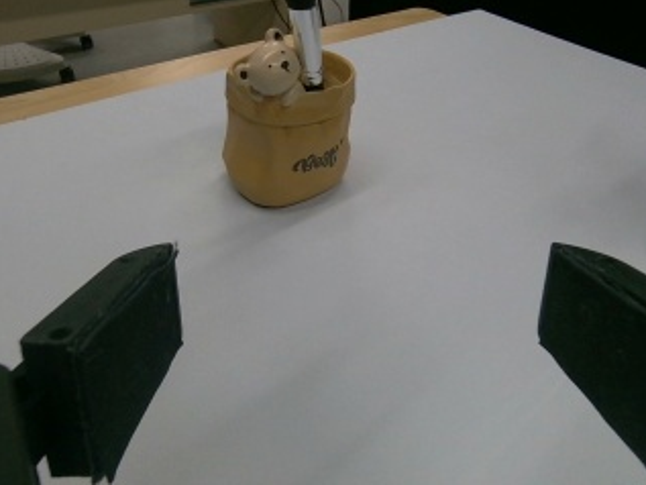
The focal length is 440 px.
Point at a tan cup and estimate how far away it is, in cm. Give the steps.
Pixel: (290, 139)
Opposite edges: (227, 116), (349, 122)
Size in pixels = √((349 − 227)² + (122 − 116)²) = 122 px
Physical size ≈ 7.5 cm
Distance = focal length × physical size / size in pixels = 440 × 7.5 / 122 = 27.0 cm
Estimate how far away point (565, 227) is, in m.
0.293
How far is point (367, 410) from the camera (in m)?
0.195
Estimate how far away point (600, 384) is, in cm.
8.1
